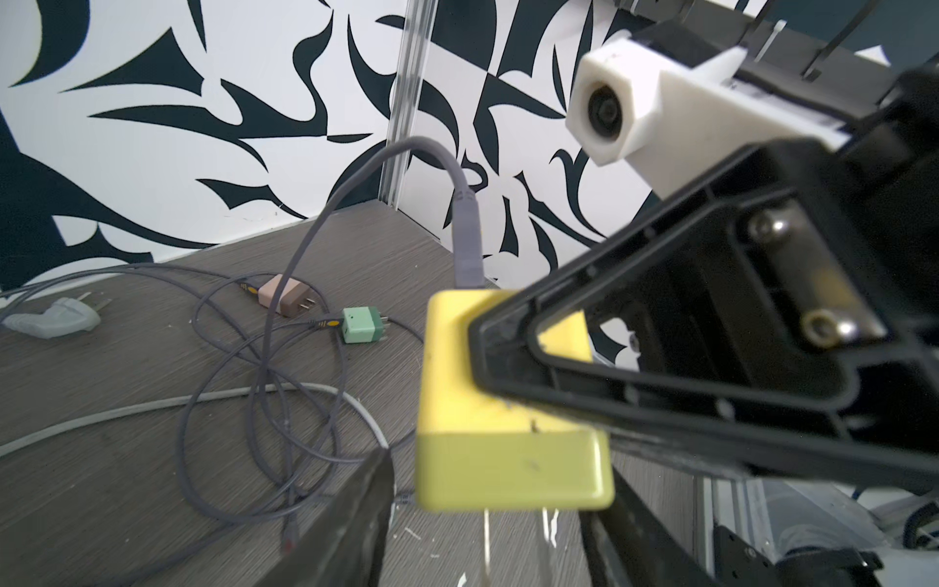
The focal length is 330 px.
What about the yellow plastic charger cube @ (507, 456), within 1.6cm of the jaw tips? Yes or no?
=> no
